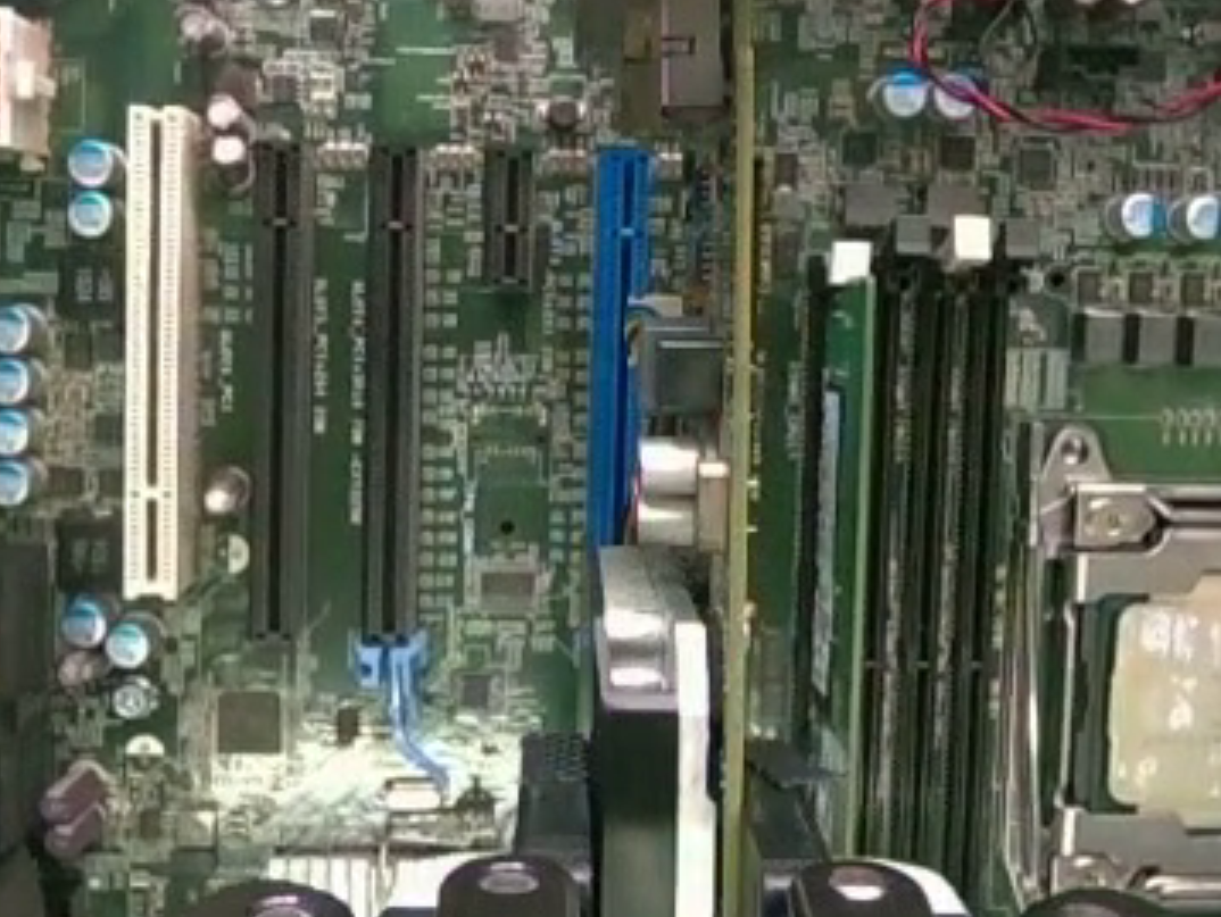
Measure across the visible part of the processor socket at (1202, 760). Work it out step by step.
Actual size ≈ 8.2 cm
Edges: (1199, 909), (1210, 486)
Size in pixels = sqrt((1210 - 1199)^2 + (909 - 486)^2) = 423 px
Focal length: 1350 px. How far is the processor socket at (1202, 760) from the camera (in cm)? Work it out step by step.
Depth = focal length * actual size / size in pixels = 1350 * 8.2 / 423 = 26.2 cm
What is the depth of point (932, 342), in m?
0.250
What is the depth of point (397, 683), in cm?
23.9
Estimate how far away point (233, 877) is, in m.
0.250
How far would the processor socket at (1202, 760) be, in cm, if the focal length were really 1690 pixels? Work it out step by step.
Depth = focal length * actual size / size in pixels = 1690 * 8.2 / 423 = 32.8 cm
